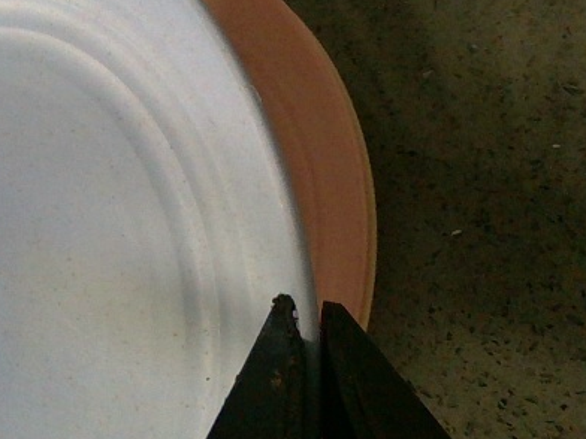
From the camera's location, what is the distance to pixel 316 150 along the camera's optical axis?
0.172 m

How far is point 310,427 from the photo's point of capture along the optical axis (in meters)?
0.082

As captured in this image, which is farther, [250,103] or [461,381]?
[461,381]

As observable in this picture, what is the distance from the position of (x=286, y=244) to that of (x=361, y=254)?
0.248 ft

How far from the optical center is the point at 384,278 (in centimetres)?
18.8

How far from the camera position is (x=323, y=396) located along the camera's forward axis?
8.1cm

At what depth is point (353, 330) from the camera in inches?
3.52

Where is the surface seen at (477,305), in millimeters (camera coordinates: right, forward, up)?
(53, 177, -25)

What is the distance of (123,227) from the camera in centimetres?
12.9

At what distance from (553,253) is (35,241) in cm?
13.7

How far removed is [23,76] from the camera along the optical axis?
0.140 metres

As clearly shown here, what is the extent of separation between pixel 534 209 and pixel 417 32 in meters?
0.068

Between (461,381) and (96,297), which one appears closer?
(96,297)

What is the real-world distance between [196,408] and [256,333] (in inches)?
0.84

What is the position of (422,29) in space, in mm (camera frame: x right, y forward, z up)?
(42, 195, 62)

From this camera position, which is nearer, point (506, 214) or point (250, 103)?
point (250, 103)

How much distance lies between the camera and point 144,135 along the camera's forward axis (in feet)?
0.420

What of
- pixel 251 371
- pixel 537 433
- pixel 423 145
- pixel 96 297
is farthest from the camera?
pixel 423 145

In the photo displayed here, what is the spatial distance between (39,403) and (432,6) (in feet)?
0.539

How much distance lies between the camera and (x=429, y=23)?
0.194m

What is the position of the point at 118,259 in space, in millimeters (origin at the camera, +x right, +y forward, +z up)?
(-38, 129, -9)

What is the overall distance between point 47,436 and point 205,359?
44 mm

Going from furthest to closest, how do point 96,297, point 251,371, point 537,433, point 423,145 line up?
1. point 423,145
2. point 537,433
3. point 96,297
4. point 251,371
